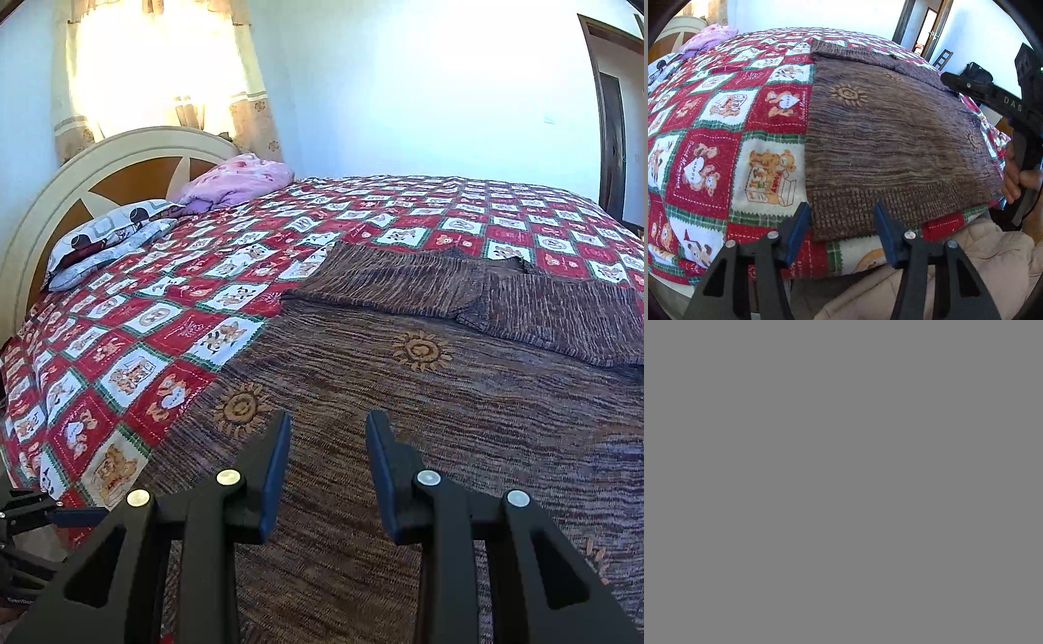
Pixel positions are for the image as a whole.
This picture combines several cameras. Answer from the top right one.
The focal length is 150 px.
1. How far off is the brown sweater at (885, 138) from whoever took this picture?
Close to 16.2 cm.
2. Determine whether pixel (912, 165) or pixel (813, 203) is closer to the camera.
Pixel (813, 203) is nearer the lens.
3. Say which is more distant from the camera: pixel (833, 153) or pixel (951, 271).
Pixel (833, 153).
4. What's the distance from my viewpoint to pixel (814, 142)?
Roughly 14.2 cm.
